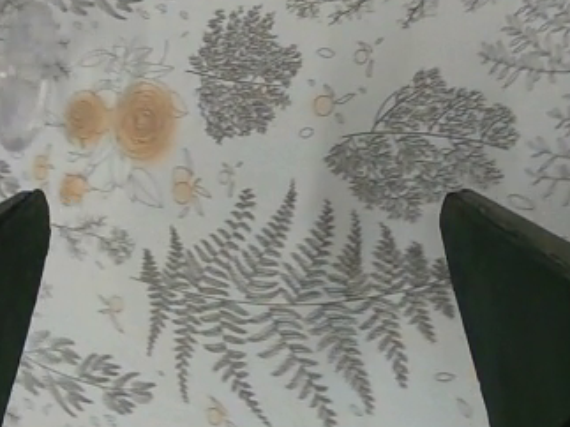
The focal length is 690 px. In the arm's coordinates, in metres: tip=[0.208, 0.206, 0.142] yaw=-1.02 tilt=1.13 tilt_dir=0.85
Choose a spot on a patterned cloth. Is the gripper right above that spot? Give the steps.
Patterned cloth: at (352, 0)
Spot straight below the gripper: (438, 223)
Error right in the image ≈ -0.032 m
Error up in the image ≈ 0.093 m
Image right, in the arm's axes = (cos(yaw), sin(yaw)) = (cos(-1.02), sin(-1.02)) = (0.523, -0.852)
Image up, in the arm's axes = (-sin(yaw), cos(yaw)) = (0.852, 0.523)
Move = error right × image right + error up × image up = -0.032 × (0.523, -0.852) + 0.093 × (0.852, 0.523) = (0.062, 0.076) m
Goal = tip + move = (0.208, 0.206) + (0.062, 0.076) = (0.270, 0.282) m
Length of the move = √(0.062² + 0.076²) = 0.098 m
Lined up (within 0.02 m)? 0.098 ≥ 0.02, so no
